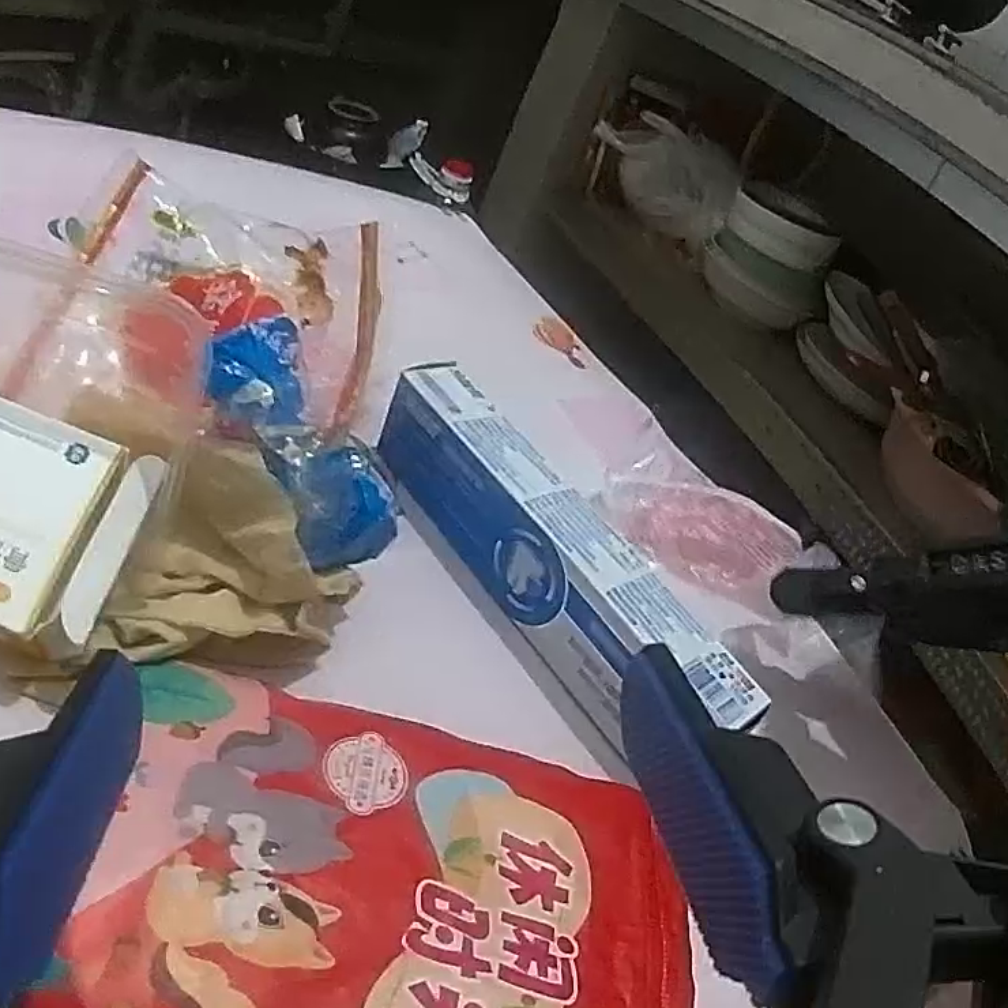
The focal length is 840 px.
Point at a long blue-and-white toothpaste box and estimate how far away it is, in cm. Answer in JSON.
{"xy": [565, 576], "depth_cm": 29.7}
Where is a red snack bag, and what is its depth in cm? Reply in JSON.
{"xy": [474, 916], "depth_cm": 20.5}
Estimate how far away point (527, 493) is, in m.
0.317
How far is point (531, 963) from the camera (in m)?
0.198
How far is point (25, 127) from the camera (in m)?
0.525
